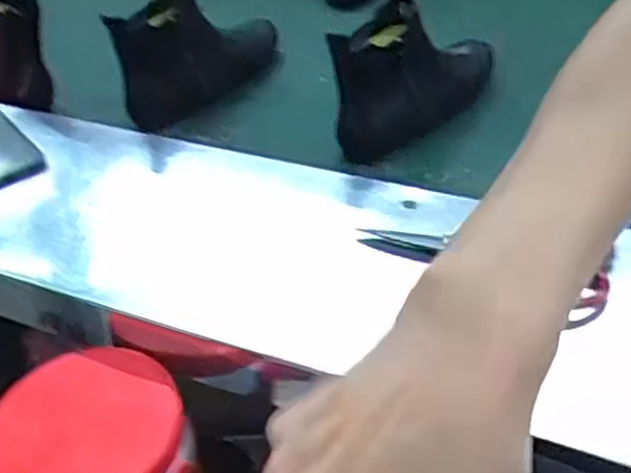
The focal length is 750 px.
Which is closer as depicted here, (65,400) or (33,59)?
(65,400)

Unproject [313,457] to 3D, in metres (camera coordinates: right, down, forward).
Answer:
(0.000, 0.067, 0.226)

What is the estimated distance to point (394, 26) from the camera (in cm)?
74.4

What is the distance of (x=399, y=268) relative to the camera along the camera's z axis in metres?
0.642

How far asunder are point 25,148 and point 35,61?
152 mm

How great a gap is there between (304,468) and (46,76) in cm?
78.3

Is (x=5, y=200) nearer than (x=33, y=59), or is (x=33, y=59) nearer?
(x=5, y=200)

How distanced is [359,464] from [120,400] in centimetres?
36.2

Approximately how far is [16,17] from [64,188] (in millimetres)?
246

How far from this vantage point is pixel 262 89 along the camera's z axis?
91.5 cm

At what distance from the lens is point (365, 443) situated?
0.219 metres

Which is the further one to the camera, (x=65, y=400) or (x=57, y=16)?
(x=57, y=16)

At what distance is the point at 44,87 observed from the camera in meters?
0.895

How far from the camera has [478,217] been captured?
25.1 centimetres

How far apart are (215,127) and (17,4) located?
10.15 inches

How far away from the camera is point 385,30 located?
2.394ft

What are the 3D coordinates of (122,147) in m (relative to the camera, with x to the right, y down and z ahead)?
(-0.202, -0.093, 0.793)

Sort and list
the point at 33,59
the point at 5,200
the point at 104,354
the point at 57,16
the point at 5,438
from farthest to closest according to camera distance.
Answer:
1. the point at 57,16
2. the point at 33,59
3. the point at 5,200
4. the point at 104,354
5. the point at 5,438

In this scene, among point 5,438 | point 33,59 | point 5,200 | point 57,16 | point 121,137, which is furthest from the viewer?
point 57,16

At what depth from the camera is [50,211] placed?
708mm

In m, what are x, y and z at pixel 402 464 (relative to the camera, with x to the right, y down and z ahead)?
(0.025, 0.065, 0.214)

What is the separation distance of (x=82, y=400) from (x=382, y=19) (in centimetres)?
45.8

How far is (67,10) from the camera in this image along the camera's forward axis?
170.0 cm
